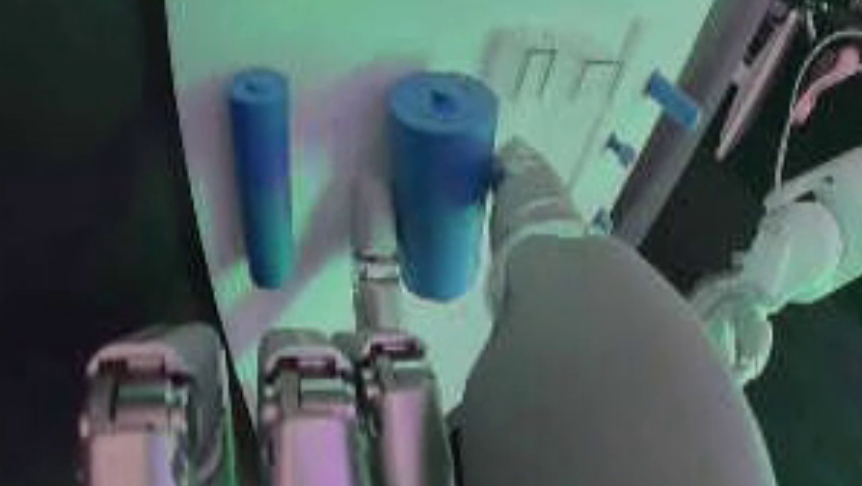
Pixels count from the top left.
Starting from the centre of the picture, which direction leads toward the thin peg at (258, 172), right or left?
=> left
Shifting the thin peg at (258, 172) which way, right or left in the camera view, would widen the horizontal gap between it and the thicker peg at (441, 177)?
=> left
